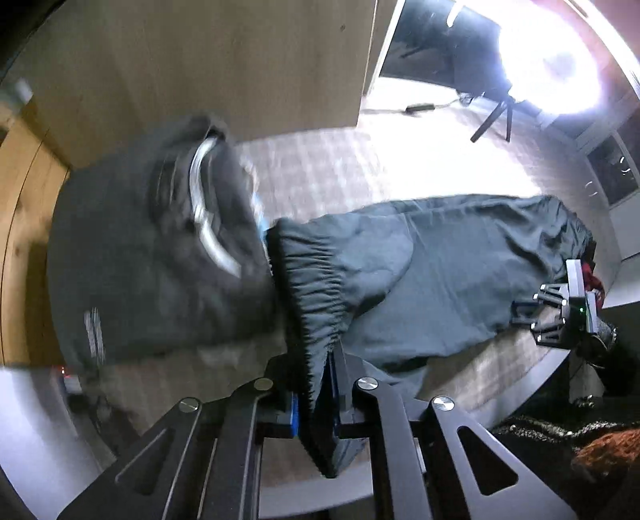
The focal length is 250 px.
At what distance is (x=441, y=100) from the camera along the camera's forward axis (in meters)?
0.507

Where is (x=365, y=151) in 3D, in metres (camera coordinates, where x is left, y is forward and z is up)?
(-0.089, 0.422, 0.220)

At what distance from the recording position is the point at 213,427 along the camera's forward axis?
0.200 feet

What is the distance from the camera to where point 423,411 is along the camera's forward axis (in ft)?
0.220

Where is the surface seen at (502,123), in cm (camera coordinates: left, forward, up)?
(-63.4, 55.2, 49.7)

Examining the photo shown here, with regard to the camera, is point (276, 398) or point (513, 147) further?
point (513, 147)

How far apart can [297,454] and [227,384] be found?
147 millimetres

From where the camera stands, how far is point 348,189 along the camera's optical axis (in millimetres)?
397

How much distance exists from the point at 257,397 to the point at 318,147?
0.433 metres

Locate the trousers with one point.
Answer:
[312, 280]

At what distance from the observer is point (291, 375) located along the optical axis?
85 mm

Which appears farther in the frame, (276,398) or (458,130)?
(458,130)

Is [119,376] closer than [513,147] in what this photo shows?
Yes

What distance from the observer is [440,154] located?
0.451 metres

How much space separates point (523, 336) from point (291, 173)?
1.702ft

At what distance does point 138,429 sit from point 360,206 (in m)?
0.525

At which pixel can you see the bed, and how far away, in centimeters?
[320,172], 39.9 centimeters

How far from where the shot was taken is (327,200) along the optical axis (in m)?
0.388

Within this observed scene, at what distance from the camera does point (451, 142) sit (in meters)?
0.470
